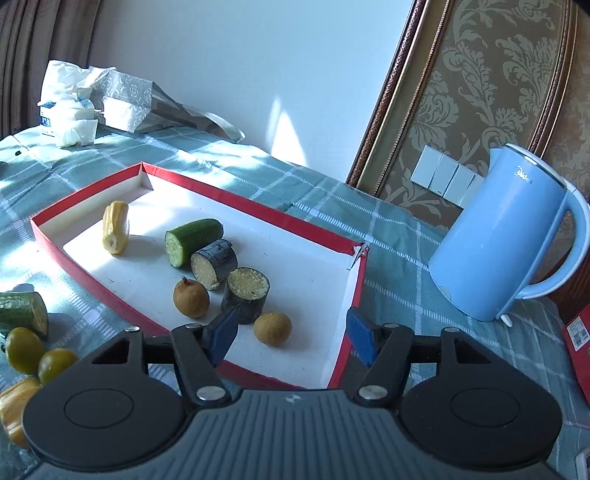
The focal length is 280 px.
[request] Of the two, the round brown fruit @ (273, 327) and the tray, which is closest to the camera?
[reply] round brown fruit
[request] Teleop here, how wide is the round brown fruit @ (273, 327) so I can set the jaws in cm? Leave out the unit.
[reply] 2.9
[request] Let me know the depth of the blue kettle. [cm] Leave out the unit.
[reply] 29.9
